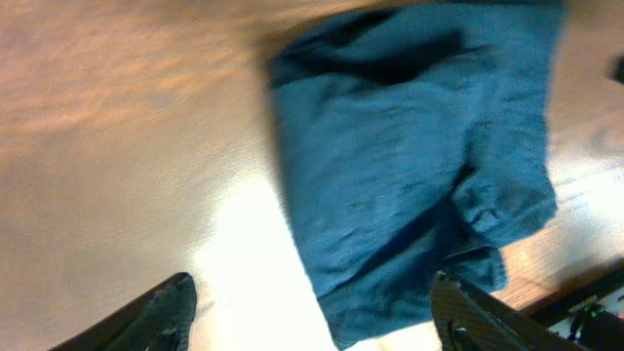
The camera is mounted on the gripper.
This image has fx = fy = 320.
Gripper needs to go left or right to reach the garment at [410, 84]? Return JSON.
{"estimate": "right"}
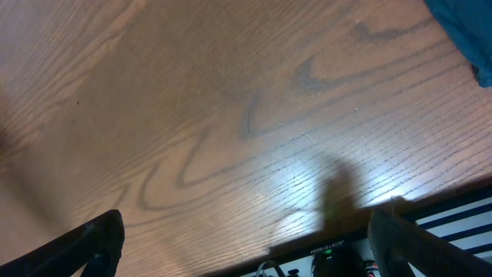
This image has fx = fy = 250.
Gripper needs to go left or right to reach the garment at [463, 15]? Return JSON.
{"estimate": "right"}
